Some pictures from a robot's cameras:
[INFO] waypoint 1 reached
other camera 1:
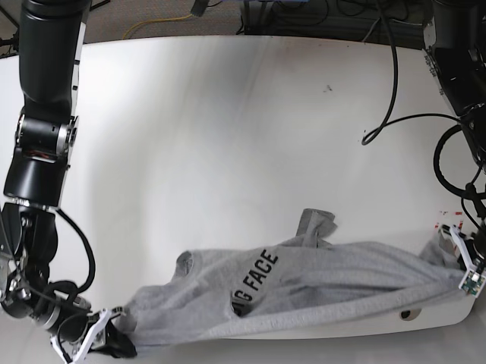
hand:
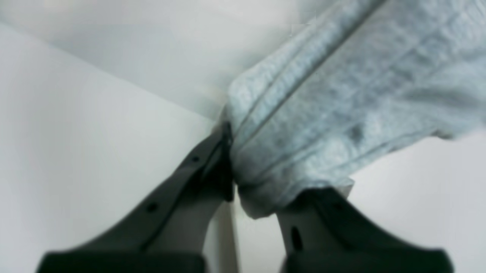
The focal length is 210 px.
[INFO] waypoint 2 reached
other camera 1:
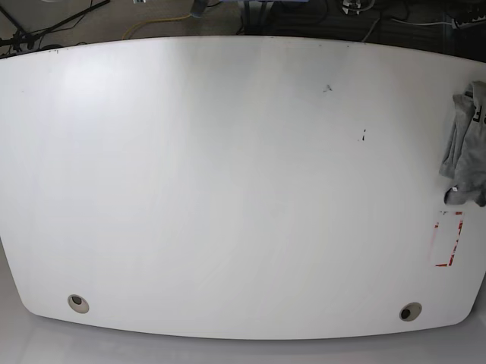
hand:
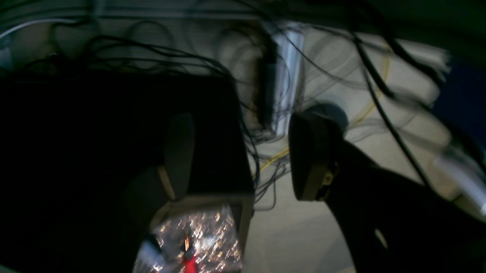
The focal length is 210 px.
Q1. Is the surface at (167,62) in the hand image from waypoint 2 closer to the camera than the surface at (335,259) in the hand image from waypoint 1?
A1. no

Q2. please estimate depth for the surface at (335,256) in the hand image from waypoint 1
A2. approximately 1.6 inches

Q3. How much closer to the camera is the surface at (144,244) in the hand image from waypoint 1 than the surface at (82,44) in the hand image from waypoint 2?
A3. 9.6 inches

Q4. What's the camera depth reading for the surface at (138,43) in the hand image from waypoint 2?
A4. approximately 11.9 inches

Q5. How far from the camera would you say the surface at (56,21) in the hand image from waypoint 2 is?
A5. approximately 10.9 inches

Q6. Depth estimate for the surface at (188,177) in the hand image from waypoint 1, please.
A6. approximately 3.0 inches

